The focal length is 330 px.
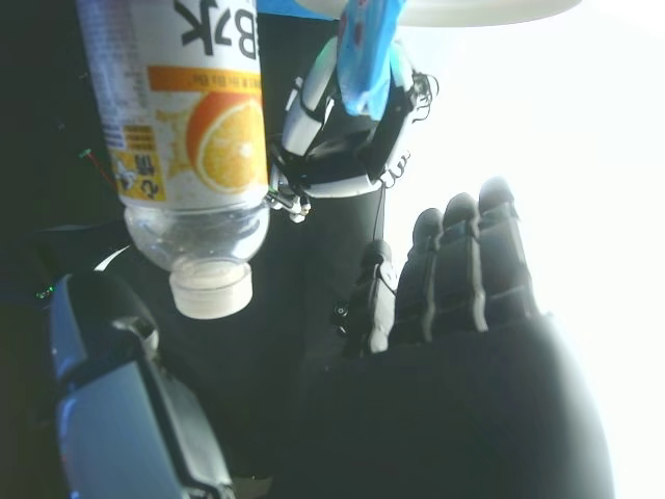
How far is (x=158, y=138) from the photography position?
0.354 ft

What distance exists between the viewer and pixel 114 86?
0.10m

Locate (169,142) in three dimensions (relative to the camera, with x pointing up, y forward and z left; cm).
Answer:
(3.7, 10.9, 6.2)

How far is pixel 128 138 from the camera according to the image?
10.9 centimetres

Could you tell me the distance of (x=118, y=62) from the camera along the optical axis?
99 millimetres

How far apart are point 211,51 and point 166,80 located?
1.7 cm

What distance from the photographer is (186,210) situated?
4.75 inches

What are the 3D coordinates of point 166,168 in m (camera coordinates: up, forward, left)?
(0.029, 0.113, 0.065)

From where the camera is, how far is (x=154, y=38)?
0.10 meters

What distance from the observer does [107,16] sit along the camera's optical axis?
0.308ft

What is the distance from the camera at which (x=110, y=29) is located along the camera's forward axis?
0.10 m

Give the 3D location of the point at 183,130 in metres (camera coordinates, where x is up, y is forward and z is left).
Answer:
(0.041, 0.108, 0.057)

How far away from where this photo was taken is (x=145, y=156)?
111mm
